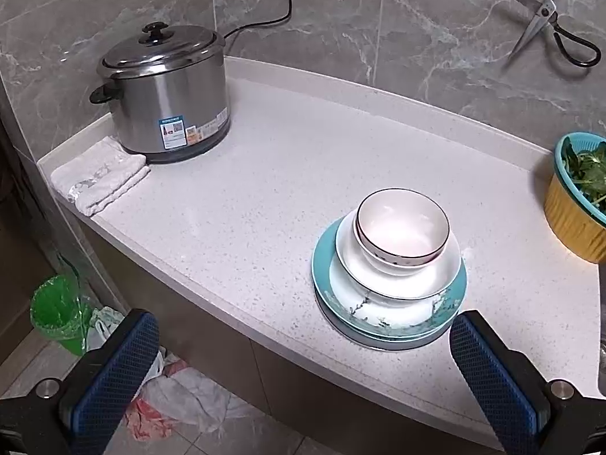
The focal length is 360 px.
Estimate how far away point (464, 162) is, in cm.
70.3
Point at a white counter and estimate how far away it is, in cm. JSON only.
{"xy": [258, 201], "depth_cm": 60.5}
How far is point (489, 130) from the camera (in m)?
0.702
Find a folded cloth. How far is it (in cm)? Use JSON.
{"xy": [100, 181], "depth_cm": 59.9}
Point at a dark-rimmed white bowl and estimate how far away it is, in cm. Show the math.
Pixel: (401, 226)
Endpoints: (356, 210), (444, 245)
Size in pixels = sqrt((444 - 356)^2 + (245 - 210)^2) = 95 px
True size ≈ 12.0 cm
Depth = focal length * true size / size in pixels = 360 * 12.0 / 95 = 45.5 cm
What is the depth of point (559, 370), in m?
0.375
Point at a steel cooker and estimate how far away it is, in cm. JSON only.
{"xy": [166, 97], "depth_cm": 58.5}
